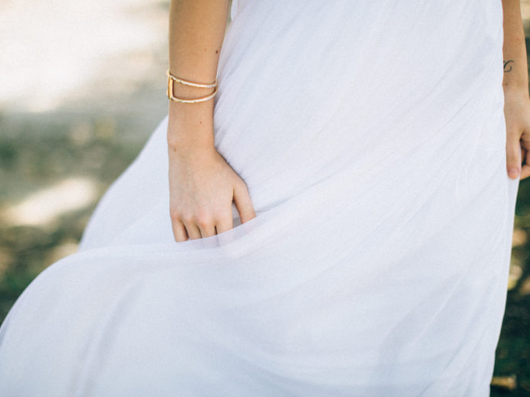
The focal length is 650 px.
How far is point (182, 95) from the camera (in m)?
0.78
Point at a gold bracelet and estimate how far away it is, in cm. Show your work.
Pixel: (190, 84)
Edges: (168, 86), (217, 91)
Size in the image = √((217 - 168)² + (91 - 86)²) = 49 px
Physical size ≈ 5.9 cm
Depth = focal length × physical size / size in the image = 650 × 5.9 / 49 = 78.3 cm
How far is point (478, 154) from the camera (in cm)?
81.8
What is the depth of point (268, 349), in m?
0.80
